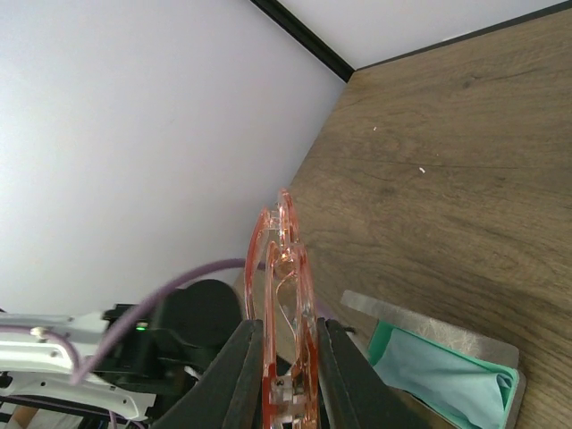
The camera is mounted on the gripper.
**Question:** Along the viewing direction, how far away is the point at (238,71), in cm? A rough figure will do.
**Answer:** Maybe 81 centimeters.

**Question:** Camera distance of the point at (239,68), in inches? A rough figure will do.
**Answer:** It's roughly 32 inches from the lens.

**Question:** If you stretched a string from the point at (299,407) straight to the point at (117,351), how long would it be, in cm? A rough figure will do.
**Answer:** The distance is about 29 centimeters.

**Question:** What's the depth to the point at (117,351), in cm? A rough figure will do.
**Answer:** Around 31 centimeters.

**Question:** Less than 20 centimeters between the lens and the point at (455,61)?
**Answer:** no

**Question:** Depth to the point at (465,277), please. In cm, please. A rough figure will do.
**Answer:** 37 centimeters from the camera.

